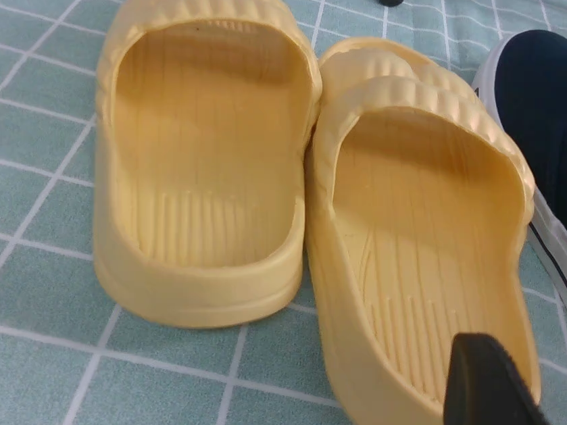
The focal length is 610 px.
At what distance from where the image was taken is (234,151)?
287 millimetres

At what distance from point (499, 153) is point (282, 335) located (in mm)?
121

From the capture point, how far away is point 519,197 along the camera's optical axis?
26.4cm

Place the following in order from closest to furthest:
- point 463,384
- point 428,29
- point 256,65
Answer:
point 463,384, point 256,65, point 428,29

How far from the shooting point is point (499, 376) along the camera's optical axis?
0.092 meters

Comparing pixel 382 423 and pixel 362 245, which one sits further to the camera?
pixel 362 245

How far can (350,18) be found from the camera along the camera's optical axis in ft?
1.472

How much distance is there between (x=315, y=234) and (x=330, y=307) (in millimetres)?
35

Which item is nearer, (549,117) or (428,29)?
(549,117)

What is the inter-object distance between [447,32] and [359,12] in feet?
0.230

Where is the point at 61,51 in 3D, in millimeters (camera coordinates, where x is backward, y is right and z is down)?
(-341, -120, -87)

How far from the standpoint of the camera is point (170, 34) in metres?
0.312

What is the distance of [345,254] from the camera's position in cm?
23.8

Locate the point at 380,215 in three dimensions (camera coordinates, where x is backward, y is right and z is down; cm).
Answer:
(-28.0, 4.5, 0.2)

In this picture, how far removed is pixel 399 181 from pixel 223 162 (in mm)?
85

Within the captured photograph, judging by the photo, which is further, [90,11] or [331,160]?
[90,11]

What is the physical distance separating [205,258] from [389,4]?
1.047 feet

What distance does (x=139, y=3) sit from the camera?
11.18 inches

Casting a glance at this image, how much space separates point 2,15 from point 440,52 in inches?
11.25

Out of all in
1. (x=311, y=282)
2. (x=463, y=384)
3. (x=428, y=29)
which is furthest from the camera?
(x=428, y=29)

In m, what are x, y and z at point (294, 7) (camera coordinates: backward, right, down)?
(-0.441, 0.008, -0.147)

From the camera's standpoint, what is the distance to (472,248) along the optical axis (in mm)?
273

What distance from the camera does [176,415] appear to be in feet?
0.688
